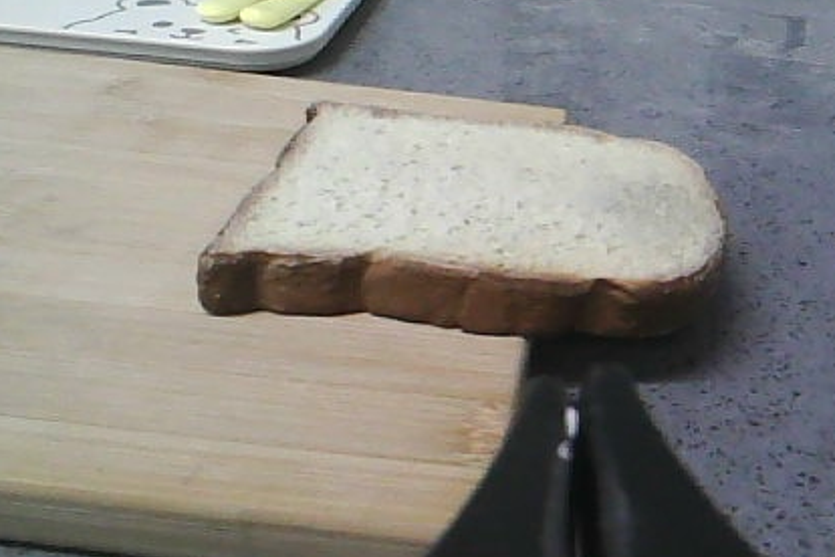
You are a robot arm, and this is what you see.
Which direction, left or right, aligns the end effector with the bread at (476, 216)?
left

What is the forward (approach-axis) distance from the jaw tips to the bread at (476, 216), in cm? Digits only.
16

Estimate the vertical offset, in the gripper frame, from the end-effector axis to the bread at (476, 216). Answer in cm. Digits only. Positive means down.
4

